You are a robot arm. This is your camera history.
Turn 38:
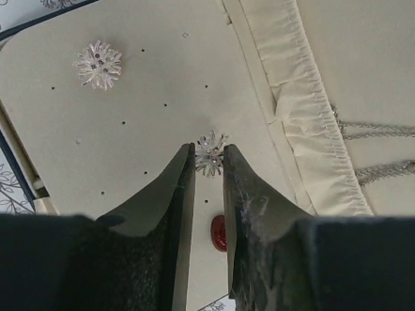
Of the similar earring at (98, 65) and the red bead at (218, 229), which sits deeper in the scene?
The red bead
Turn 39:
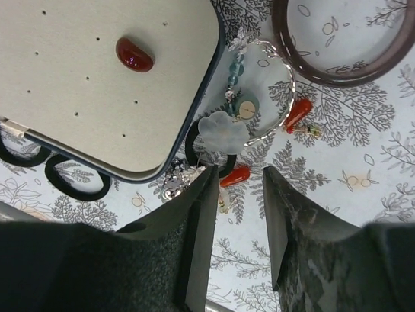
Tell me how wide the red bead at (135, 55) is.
1.1 centimeters
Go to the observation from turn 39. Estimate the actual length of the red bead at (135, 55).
1.8 centimeters
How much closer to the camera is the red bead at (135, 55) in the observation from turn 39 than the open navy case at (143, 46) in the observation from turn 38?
3.0 centimeters
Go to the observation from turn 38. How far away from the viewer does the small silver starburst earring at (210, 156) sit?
16.7 centimeters
